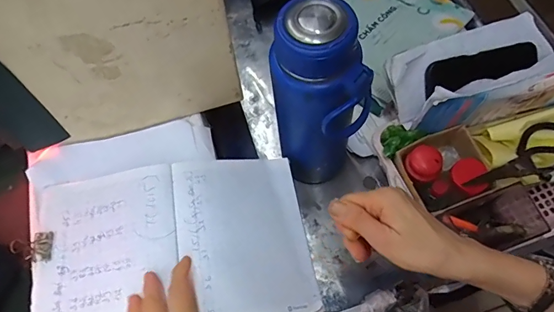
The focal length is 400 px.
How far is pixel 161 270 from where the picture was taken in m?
0.44

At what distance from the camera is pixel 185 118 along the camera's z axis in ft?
1.82

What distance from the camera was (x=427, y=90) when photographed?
0.55 metres

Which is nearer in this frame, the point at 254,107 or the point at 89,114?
the point at 89,114

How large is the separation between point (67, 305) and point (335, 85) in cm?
36.7

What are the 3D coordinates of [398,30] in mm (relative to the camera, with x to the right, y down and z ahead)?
(216, -222, 719)

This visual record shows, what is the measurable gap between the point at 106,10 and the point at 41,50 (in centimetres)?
7.8

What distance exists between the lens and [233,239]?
0.47 meters

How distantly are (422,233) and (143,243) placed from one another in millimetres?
300

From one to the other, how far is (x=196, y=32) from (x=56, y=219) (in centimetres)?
27.5

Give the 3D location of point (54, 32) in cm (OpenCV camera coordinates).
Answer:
(-20.8, -11.6, 38.4)

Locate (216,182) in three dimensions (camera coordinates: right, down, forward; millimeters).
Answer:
(-76, 33, 498)

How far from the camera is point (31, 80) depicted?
1.386ft

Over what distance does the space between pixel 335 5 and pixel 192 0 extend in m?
0.14

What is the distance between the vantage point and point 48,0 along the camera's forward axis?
35.8 cm

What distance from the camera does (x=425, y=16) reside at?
748mm

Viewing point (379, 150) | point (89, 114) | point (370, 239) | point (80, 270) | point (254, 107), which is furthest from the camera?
point (254, 107)

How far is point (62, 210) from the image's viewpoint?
483mm

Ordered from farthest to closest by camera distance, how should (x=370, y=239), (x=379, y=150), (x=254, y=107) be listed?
1. (x=254, y=107)
2. (x=379, y=150)
3. (x=370, y=239)

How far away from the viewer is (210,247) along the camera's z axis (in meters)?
0.46

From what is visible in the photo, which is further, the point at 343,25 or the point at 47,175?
the point at 47,175

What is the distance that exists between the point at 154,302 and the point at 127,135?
0.774 feet

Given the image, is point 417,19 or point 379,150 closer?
point 379,150
